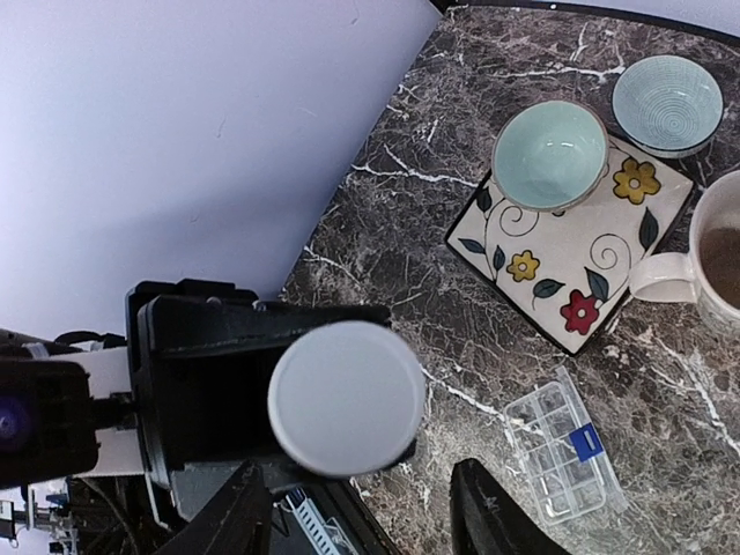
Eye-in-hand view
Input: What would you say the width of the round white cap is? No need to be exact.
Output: 29 millimeters.
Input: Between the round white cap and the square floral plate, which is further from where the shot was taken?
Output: The square floral plate.
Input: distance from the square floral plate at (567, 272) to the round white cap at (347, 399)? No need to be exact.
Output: 349 millimeters.
